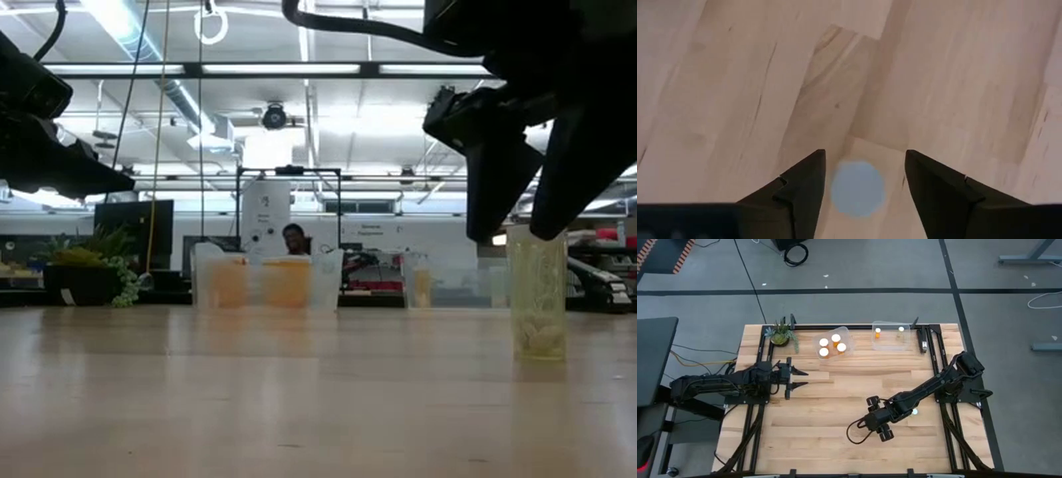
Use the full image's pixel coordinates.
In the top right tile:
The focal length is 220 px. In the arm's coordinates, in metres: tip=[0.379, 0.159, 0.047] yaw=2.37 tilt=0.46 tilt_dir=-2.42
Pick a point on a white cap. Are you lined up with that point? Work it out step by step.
White cap: pixel (858, 187)
Spot straight below the gripper: (860, 152)
Offset right in the picture ~ -0.002 m
Offset up in the picture ~ -0.024 m
Picture right, in the arm's axes = (cos(yaw), sin(yaw)) = (cos(2.37), sin(2.37)) = (-0.717, 0.697)
Picture up, in the arm's axes = (-sin(yaw), cos(yaw)) = (-0.697, -0.717)
Move = offset right * picture right + offset up * picture up = -0.002 * (-0.717, 0.697) + (-0.024) * (-0.697, -0.717) = (0.018, 0.016) m
Target = tip + move = (0.379, 0.159) + (0.018, 0.016) = (0.397, 0.175) m
Distance to move = sqrt(0.018**2 + 0.016**2) = 0.024 m
Lined up (within 0.02 m)? 0.024 >= 0.02, so no
